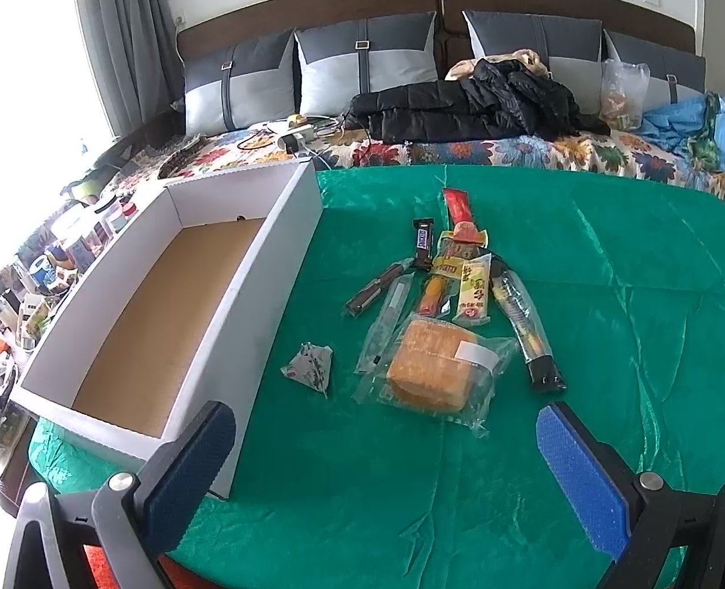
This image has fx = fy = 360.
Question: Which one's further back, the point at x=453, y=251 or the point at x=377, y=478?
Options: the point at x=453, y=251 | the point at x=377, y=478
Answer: the point at x=453, y=251

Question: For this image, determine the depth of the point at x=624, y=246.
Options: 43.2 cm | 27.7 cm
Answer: 43.2 cm

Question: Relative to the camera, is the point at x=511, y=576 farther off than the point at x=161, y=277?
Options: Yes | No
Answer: No

